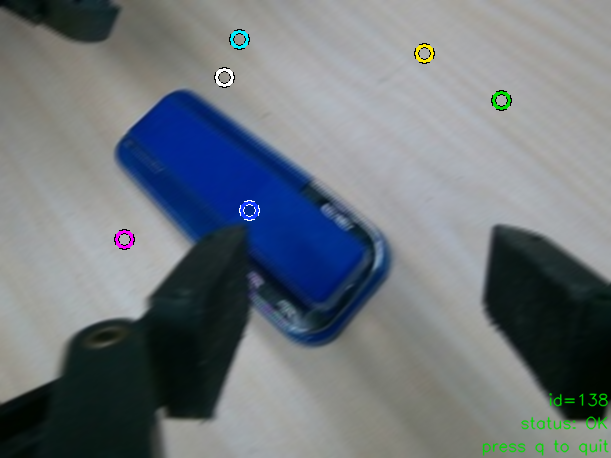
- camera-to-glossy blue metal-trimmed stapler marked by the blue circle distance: 173 millimeters
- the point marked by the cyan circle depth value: 221 millimeters
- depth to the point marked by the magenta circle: 197 millimeters
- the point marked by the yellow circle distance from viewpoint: 206 millimeters
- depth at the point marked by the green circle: 195 millimeters
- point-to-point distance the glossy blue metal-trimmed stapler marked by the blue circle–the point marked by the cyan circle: 105 millimeters
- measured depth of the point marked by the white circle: 215 millimeters
